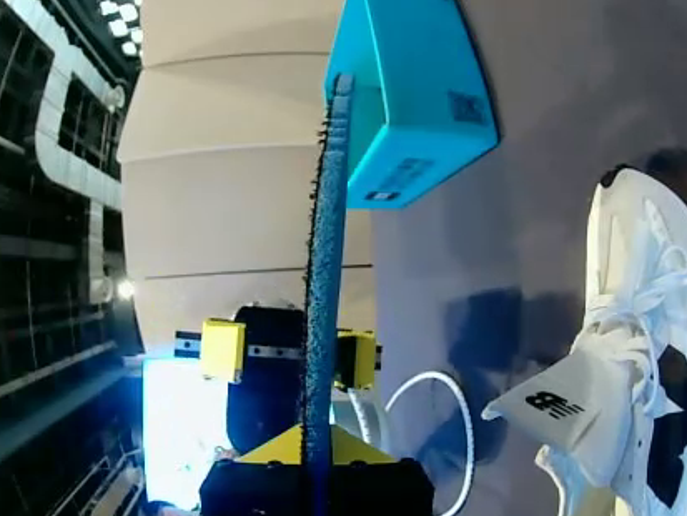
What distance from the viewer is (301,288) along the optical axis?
1931 mm

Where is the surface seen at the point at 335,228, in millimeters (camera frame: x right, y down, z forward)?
(-2, -7, 87)

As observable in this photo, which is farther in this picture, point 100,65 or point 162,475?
point 100,65

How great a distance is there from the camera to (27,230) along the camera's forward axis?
9.953 feet

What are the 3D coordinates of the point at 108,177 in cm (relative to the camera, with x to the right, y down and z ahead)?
(-382.3, -145.9, 476.5)

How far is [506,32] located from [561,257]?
0.263 metres

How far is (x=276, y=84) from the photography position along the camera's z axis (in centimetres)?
187.4

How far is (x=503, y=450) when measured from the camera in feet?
1.172

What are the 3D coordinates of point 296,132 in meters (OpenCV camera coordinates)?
(-0.237, -0.674, 1.774)

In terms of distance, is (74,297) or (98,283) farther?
(98,283)

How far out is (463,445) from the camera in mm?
456

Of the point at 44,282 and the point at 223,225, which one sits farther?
the point at 44,282

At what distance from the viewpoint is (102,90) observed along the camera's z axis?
4173 millimetres

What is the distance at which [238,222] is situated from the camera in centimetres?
180.0

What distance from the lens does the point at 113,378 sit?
4.657m

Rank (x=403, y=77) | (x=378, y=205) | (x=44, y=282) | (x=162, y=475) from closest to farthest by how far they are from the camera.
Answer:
1. (x=403, y=77)
2. (x=378, y=205)
3. (x=162, y=475)
4. (x=44, y=282)

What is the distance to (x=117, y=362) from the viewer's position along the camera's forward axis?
484.9cm

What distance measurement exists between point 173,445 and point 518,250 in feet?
6.190

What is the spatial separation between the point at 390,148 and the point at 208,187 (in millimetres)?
1555

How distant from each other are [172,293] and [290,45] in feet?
5.603

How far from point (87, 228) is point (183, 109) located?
158.41 inches

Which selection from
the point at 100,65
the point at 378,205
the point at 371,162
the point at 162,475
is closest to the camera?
the point at 371,162

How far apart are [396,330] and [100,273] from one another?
5.612 meters
